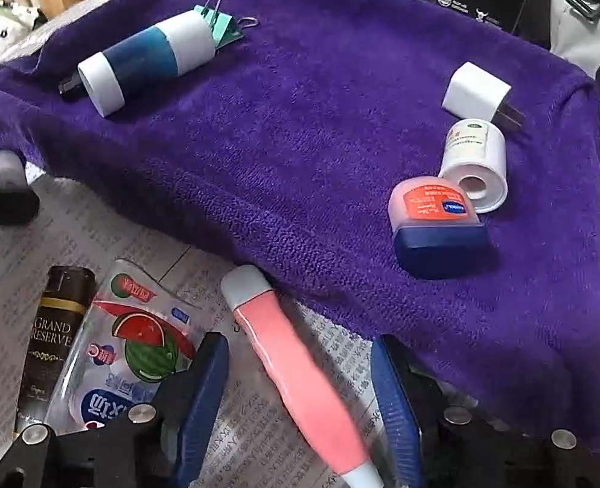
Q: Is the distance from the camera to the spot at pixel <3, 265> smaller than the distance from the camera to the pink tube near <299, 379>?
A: Nope.
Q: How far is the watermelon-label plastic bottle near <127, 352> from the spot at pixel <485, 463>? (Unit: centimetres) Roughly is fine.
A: 9 centimetres.
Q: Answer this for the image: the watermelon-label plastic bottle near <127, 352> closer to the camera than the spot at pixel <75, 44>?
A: Yep.
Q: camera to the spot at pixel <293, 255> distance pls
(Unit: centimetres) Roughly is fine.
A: 10 centimetres.
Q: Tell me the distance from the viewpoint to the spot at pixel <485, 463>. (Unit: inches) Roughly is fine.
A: 2 inches.
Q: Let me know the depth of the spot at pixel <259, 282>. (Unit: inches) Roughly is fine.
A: 5 inches.
